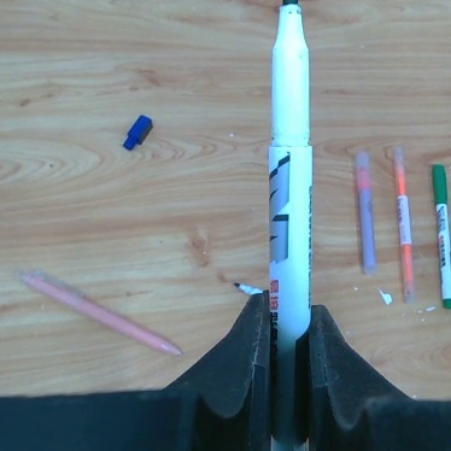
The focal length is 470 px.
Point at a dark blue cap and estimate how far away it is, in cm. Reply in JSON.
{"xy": [138, 133], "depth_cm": 41.8}
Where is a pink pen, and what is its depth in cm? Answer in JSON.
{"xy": [100, 312], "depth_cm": 36.8}
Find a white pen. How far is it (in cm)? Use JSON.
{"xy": [290, 198], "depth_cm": 10.6}
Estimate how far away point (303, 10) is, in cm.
51.0
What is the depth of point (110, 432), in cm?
3.3
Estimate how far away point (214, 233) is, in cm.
41.1
